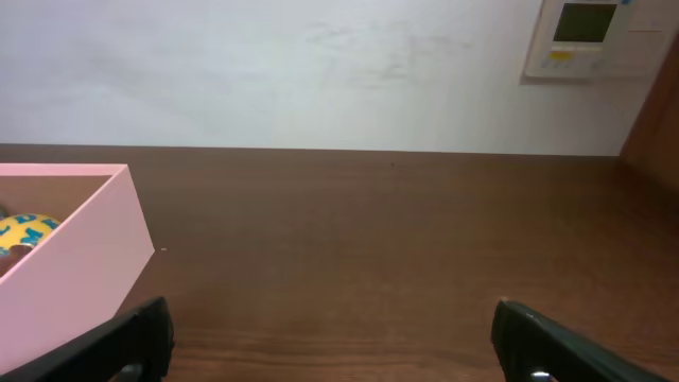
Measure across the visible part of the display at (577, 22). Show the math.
Actual span: about 7.8 cm
Opposite edges: (558, 22), (610, 22)
Apparent span = 610 - 558 = 52 px
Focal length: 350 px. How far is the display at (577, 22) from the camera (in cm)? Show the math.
Distance from the camera = focal length * actual span / apparent span = 350 * 7.8 / 52 = 52.5 cm
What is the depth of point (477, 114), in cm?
59.9
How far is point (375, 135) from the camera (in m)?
0.617
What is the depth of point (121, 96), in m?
0.575
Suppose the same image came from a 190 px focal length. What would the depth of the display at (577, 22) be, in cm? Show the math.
Distance from the camera = focal length * actual span / apparent span = 190 * 7.8 / 52 = 28.5 cm
